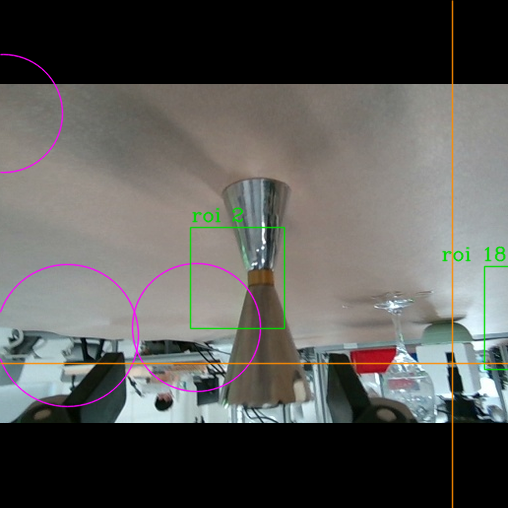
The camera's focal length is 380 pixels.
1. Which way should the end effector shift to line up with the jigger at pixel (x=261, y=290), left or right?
Right
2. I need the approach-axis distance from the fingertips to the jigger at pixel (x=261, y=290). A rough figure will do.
About 4cm
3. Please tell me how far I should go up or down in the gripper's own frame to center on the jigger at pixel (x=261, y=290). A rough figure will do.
Up by 3cm
